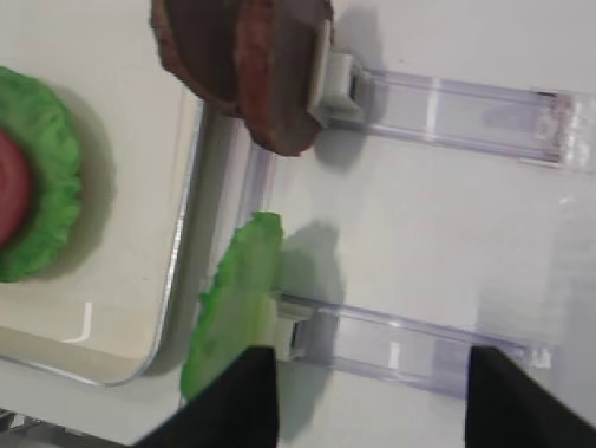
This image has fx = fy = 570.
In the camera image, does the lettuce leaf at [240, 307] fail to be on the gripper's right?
Yes.

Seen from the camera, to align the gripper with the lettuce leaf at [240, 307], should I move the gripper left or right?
Left.

